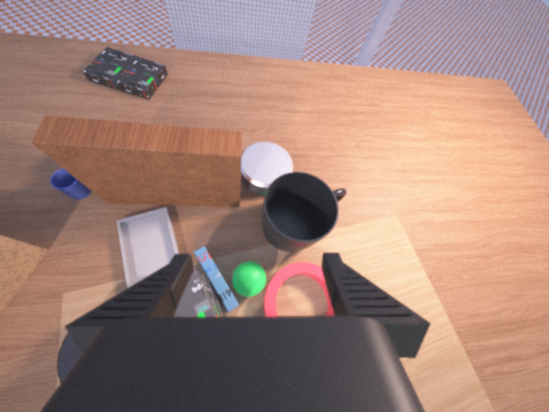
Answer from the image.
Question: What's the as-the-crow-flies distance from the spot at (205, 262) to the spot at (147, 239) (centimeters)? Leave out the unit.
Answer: 9.6

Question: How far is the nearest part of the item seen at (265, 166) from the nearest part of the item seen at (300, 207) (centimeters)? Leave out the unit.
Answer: 1.0

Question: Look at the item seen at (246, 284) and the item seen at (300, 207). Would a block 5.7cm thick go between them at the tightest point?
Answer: No.

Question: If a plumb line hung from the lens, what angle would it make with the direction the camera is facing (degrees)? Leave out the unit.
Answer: 25

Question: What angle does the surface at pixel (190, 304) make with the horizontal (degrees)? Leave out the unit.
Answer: 0

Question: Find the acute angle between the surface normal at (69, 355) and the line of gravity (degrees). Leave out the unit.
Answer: 0

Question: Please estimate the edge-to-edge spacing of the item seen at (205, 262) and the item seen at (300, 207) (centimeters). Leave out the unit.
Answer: 7.6

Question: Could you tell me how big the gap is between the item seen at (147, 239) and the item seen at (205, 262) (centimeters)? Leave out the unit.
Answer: 2.2

